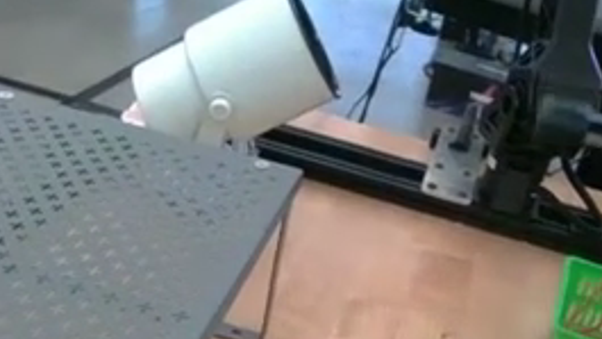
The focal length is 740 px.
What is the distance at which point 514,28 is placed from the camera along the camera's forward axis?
43.29 inches

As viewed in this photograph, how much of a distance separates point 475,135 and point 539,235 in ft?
0.580

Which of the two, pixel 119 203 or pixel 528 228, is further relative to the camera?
pixel 528 228

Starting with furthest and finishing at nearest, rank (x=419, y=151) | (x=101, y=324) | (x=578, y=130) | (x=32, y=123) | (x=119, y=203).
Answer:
(x=419, y=151) → (x=578, y=130) → (x=32, y=123) → (x=119, y=203) → (x=101, y=324)

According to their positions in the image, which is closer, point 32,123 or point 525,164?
point 32,123

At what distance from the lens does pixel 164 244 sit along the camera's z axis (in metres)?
0.352

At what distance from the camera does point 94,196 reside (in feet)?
1.252

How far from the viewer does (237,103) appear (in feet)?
1.960

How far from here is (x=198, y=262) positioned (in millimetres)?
343

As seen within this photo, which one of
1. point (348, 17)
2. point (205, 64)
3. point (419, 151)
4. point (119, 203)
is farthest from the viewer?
point (348, 17)

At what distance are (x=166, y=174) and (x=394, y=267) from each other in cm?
27.6

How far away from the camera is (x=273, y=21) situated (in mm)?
588

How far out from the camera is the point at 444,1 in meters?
1.138

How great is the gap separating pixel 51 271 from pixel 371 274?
0.341 meters

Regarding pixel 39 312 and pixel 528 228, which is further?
pixel 528 228

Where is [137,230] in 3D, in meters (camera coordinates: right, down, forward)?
(-0.080, 0.030, 0.359)

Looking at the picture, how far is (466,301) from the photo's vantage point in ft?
1.972

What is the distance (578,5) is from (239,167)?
0.363m

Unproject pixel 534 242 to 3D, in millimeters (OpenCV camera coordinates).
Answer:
(227, 71, 708)

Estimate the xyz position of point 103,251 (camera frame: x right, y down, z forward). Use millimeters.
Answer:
(-92, 38, 340)

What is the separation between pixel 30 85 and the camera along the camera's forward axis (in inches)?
117.49

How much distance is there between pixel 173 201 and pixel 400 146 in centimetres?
48.6

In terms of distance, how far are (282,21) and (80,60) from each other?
2.895 meters
